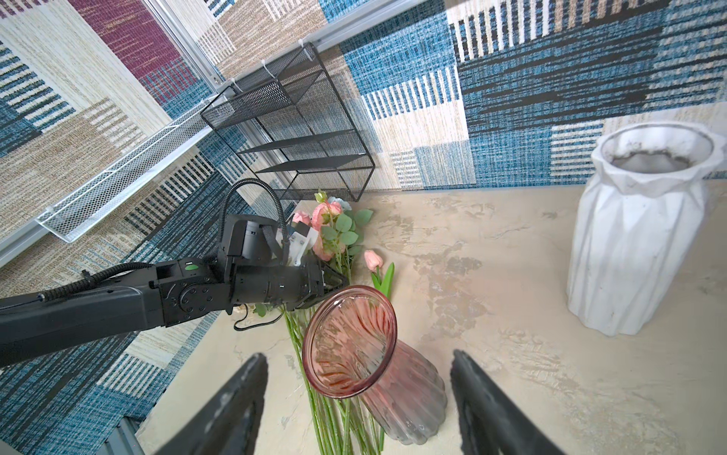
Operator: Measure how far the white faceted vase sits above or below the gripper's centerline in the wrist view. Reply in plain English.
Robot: Estimate: 11 millimeters up.
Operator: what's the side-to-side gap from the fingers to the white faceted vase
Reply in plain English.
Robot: Roughly 225 millimeters to the right.
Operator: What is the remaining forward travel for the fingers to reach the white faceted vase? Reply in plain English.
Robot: Something like 129 millimeters.
